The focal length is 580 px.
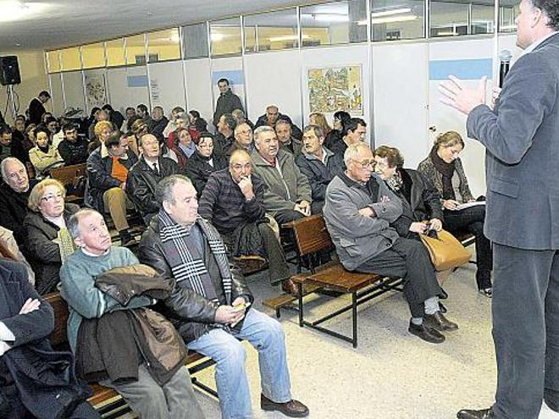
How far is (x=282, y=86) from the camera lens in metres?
9.25

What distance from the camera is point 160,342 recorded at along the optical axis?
2.61 m

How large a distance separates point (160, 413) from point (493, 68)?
554 cm

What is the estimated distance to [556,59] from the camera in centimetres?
210

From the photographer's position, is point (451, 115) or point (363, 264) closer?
point (363, 264)

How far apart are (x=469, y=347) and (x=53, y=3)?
5.25 meters

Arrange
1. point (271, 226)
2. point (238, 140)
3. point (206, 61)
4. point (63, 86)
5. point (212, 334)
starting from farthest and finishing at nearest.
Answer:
point (63, 86) > point (206, 61) > point (238, 140) > point (271, 226) > point (212, 334)

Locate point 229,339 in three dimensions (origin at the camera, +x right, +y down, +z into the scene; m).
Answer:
(-0.25, 0.64, 2.87)

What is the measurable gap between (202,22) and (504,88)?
8.80 meters

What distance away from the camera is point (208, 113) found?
432 inches

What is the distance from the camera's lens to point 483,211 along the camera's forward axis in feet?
15.8

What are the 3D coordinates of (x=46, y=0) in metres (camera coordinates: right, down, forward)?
(-2.36, -2.11, 5.77)

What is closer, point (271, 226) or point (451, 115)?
point (271, 226)

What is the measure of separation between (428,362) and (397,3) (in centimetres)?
532

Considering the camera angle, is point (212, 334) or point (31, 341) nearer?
point (31, 341)

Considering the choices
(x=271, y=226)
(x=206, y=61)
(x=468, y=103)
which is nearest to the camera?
(x=468, y=103)

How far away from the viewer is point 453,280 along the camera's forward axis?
4.87m

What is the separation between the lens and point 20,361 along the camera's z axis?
2379mm

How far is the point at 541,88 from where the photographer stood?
2.09 m

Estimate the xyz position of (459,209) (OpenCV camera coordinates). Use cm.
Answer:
(148, 0, 485)

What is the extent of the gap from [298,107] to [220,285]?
634 cm

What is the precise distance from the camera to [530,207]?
2.22m

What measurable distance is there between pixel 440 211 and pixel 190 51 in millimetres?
7535
